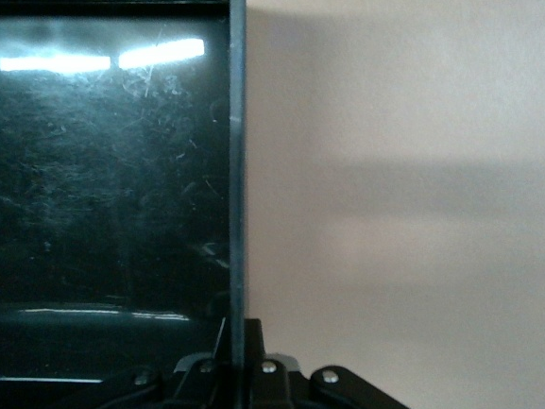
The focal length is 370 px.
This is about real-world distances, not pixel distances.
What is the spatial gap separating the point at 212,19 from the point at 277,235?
11.7cm

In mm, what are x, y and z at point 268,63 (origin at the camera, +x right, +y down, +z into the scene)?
(-2, -72, 187)

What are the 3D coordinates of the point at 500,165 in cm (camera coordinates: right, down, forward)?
(12.3, -2.1, 19.7)

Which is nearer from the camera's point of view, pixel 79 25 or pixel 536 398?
pixel 79 25

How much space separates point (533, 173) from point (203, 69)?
184mm

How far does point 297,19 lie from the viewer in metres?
0.183

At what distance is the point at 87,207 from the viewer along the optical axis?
203mm

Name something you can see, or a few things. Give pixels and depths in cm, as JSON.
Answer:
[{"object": "box", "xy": [237, 151], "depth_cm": 10.2}]

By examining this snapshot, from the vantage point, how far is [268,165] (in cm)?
19.9

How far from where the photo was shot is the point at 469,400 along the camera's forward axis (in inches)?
9.02

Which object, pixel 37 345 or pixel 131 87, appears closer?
pixel 131 87

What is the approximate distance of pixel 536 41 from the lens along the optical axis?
18.4 centimetres

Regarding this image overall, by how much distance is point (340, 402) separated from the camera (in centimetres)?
10.0

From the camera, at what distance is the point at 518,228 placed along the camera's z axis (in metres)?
0.205

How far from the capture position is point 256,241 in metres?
0.208

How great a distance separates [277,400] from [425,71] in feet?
0.556

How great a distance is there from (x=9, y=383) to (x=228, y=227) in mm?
164
